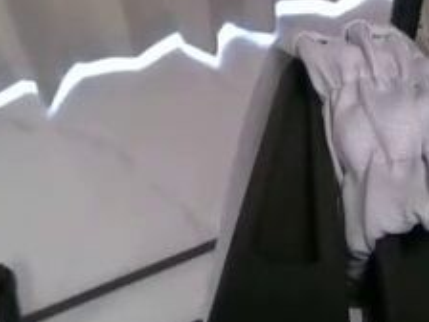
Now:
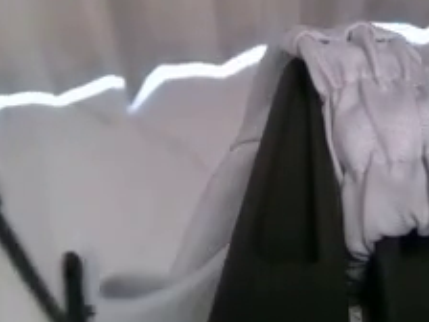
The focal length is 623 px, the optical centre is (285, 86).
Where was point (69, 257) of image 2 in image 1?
out of view
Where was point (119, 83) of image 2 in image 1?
[32, 87]
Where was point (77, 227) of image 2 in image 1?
[4, 240]
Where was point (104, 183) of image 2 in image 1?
[27, 191]
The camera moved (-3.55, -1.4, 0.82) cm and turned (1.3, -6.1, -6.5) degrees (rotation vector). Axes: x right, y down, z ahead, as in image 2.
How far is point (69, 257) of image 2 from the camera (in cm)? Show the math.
Match in image 1: out of view, so can't triangulate
Depth ≈ 120.6 cm
